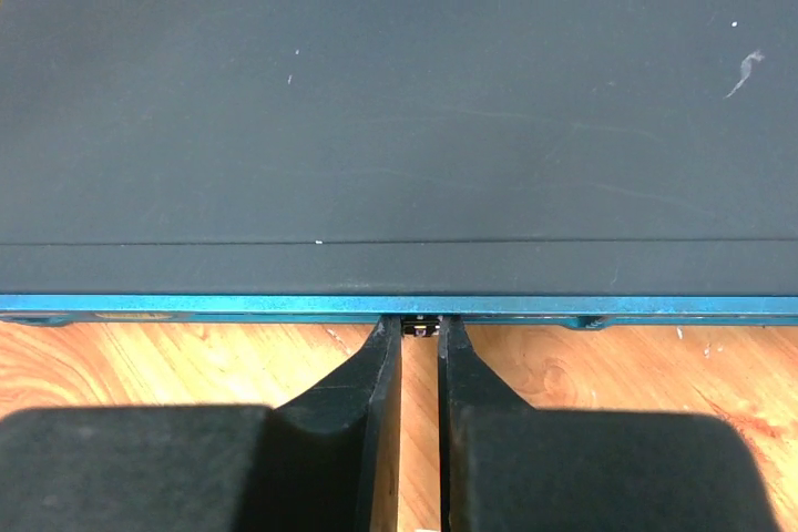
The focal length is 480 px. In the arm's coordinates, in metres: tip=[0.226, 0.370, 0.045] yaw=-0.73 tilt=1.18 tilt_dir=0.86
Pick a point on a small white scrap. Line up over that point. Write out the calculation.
Small white scrap: pixel (756, 55)
Where the gripper would land: (424, 325)
Error right in the picture ≈ 0.104 m
Error up in the picture ≈ 0.078 m
Picture right, in the arm's axes = (cos(yaw), sin(yaw)) = (cos(-0.73), sin(-0.73)) = (0.745, -0.667)
Picture up, in the arm's axes = (-sin(yaw), cos(yaw)) = (0.667, 0.745)
Move = error right × picture right + error up × picture up = 0.104 × (0.745, -0.667) + 0.078 × (0.667, 0.745) = (0.130, -0.011) m
Target = tip + move = (0.226, 0.370) + (0.130, -0.011) = (0.356, 0.359) m
Distance to move = √(0.130² + (-0.011)²) = 0.130 m
Lined up before moving (within 0.02 m)? 0.130 ≥ 0.02, so no
